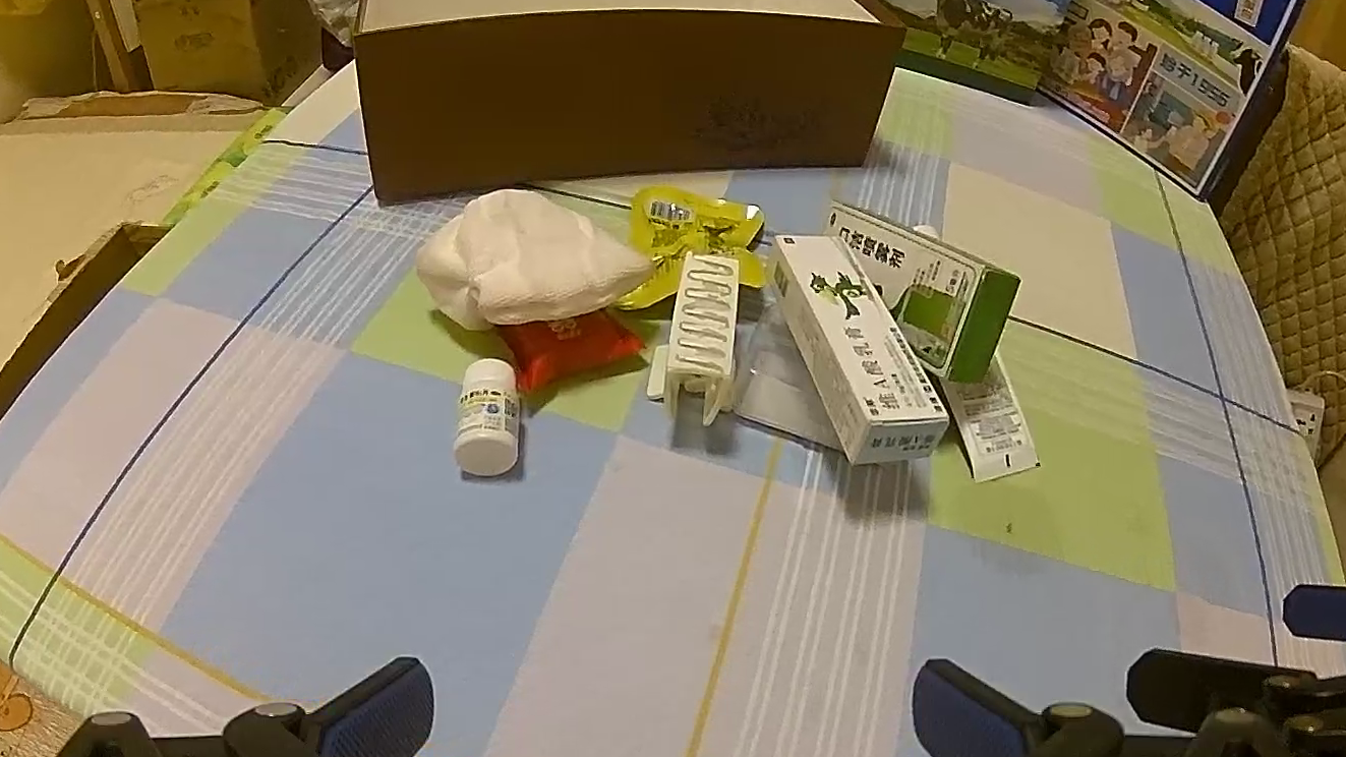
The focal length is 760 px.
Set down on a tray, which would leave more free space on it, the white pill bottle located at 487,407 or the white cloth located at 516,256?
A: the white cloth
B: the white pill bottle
B
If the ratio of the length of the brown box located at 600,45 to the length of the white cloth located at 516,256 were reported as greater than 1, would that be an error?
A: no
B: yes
A
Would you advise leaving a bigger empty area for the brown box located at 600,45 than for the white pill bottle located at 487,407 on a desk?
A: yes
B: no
A
